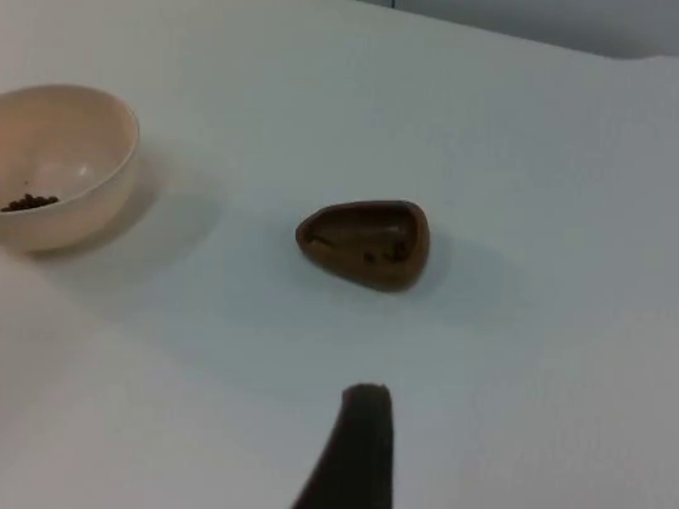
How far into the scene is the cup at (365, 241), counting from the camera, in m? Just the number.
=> 0.55
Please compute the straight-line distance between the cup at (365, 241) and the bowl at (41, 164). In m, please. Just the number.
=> 0.27
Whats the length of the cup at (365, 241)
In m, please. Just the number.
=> 0.09
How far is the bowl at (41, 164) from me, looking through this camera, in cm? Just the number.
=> 61
